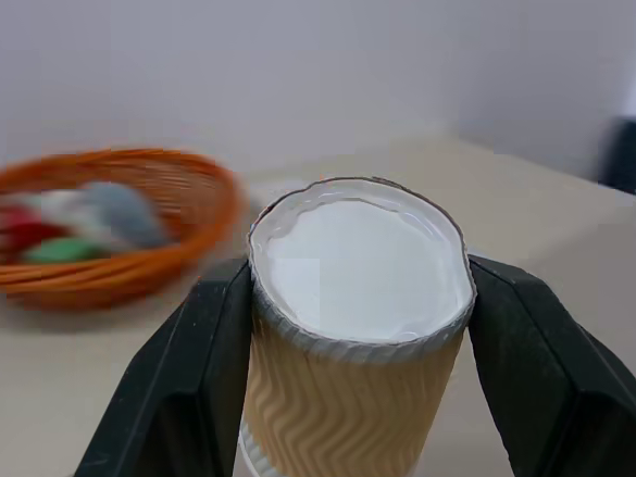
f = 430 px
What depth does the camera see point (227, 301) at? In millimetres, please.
About 79 mm
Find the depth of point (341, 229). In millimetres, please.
About 107 mm
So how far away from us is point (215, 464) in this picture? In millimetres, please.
About 69 mm
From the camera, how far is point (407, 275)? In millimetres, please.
About 96 mm
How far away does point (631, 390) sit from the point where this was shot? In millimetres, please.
About 60 mm
